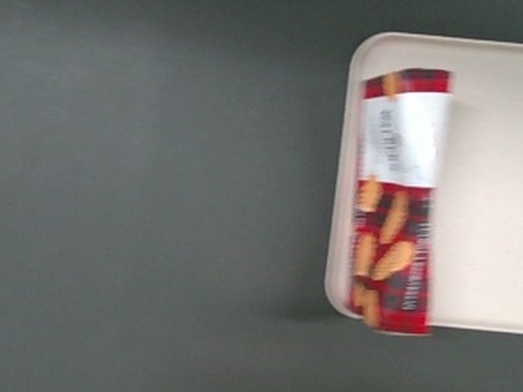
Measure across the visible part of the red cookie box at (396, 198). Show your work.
Actual size: about 20.6 cm
Edges: (384, 331), (409, 70)
Size in pixels = sqrt((409 - 384)^2 + (331 - 70)^2) = 262 px
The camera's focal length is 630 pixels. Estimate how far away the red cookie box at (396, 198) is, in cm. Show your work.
Distance = focal length * actual size / size in pixels = 630 * 20.6 / 262 = 49.5 cm
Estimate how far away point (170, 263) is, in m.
0.608
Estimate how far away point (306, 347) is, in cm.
61.1
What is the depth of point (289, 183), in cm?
59.4
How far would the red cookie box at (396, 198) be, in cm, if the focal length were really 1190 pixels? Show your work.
Distance = focal length * actual size / size in pixels = 1190 * 20.6 / 262 = 93.6 cm
